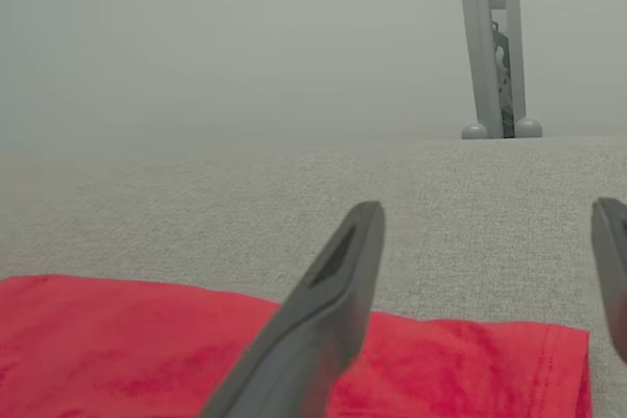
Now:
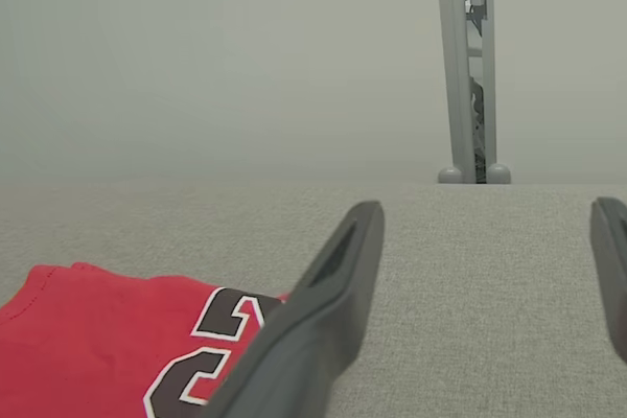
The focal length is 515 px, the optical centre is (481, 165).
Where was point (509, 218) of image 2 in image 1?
[537, 177]
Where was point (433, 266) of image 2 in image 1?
[443, 238]
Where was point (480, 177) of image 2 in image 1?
[507, 133]
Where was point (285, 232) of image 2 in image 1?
[273, 200]
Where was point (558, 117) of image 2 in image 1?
[592, 62]
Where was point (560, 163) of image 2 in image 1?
[596, 115]
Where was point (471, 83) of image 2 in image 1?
[495, 33]
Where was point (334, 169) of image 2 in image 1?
[347, 131]
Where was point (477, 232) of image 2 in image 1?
[498, 195]
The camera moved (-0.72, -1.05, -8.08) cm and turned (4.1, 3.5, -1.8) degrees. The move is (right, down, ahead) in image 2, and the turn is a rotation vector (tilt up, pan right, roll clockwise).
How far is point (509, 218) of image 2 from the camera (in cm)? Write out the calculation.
Match in image 1: (537, 177)
Lens distortion: small
With the camera's turn undone = (537, 177) rotated by (-4.1, -3.5, 1.8) degrees = (505, 215)
Shift in x = 505 − 509 = -4 px, too small to triangulate
Estimated depth ≈ 44.8 cm
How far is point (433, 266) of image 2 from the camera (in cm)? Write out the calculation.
Match in image 1: (443, 238)
Lens distortion: small
With the camera's turn undone = (443, 238) rotated by (-4.1, -3.5, 1.8) degrees = (408, 275)
Shift in x = 408 − 433 = -25 px
Pixels from centre = 408 − 481 = -73 px
Depth = (focal length × move right − pixels from centre × move ahead) ÷ shift = (515 × (-0.72) − (-73) × (-8.08)) ÷ (-25) = (-370.8 − 589.84) ÷ (-25) = -960.64 ÷ (-25) = 38.4 cm
